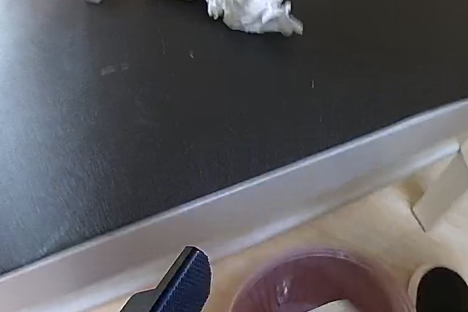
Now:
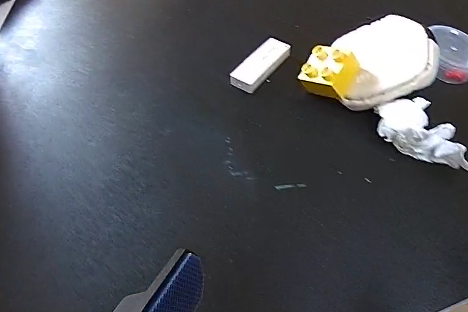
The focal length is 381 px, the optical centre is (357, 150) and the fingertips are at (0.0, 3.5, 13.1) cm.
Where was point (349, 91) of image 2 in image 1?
out of view
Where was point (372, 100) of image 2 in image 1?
out of view
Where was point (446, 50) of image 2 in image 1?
out of view
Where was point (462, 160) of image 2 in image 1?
[292, 23]
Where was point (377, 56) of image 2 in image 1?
out of view
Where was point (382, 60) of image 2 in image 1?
out of view
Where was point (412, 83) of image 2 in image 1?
out of view
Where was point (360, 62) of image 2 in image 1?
out of view
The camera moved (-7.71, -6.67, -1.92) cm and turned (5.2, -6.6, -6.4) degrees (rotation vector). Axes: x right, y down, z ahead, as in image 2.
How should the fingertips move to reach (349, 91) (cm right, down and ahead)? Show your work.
In image 1: out of view, so can't triangulate
Depth by eye ≈ 26.8 cm
Right of the camera = (x - centre x) * depth / focal length = (349 - 357) * 26.8 / 381 = -0.6 cm
Down from the camera = (y - centre y) * depth / focal length = (91 - 150) * 26.8 / 381 = -4.2 cm
Offset = (right, down, depth) - fingertips = (-0.6, -4.2, 26.8) - (0.0, 3.5, 13.1) = (-0.6, -7.7, 13.7) cm
Would closing now pinch that exact spot? no
